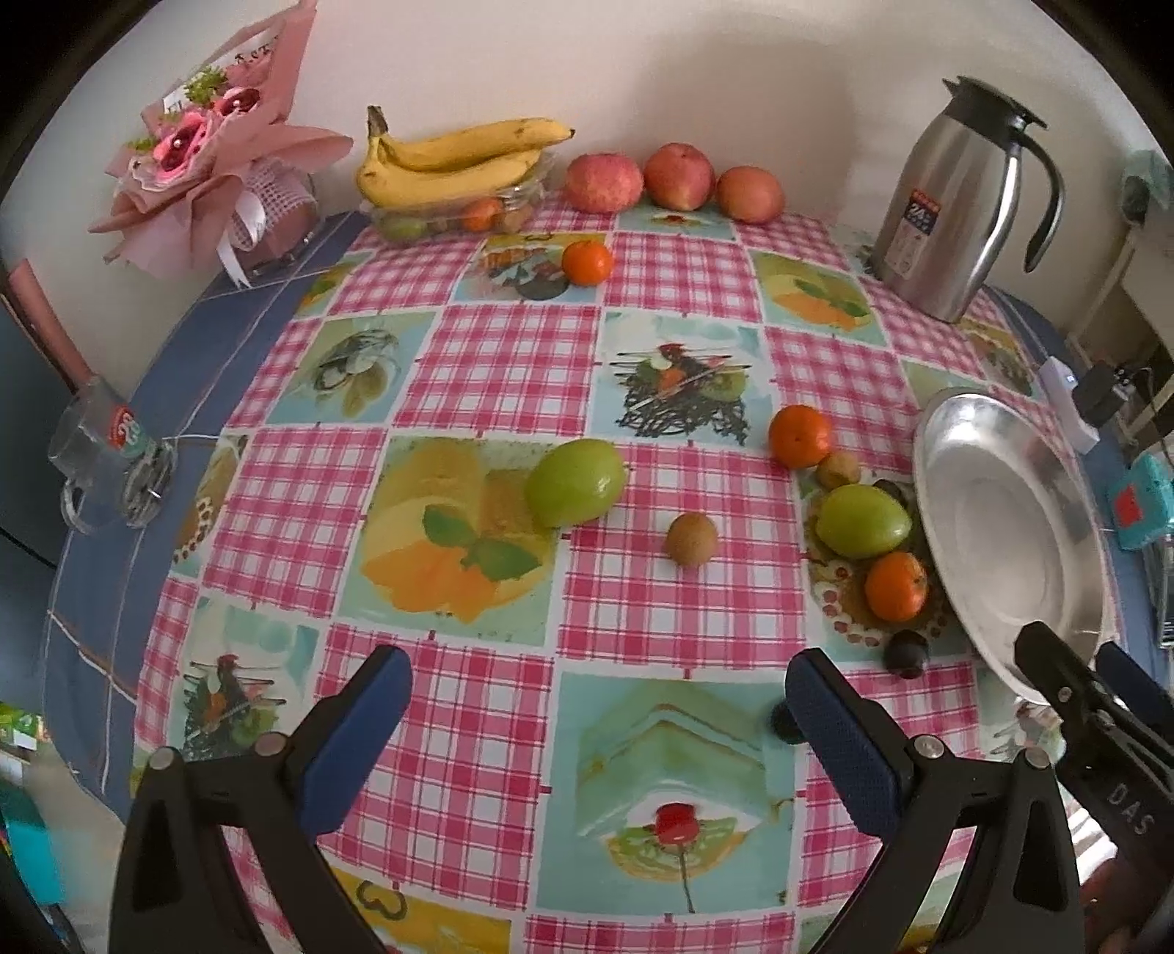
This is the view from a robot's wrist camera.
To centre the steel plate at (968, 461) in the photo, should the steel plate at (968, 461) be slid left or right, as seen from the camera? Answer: Left.
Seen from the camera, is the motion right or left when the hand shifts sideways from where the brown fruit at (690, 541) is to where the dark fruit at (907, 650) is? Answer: Right.
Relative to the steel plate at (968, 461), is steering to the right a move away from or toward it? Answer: Toward.
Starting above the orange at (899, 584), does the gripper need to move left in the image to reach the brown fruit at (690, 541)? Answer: Yes.
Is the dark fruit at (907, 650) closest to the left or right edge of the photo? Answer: Right.
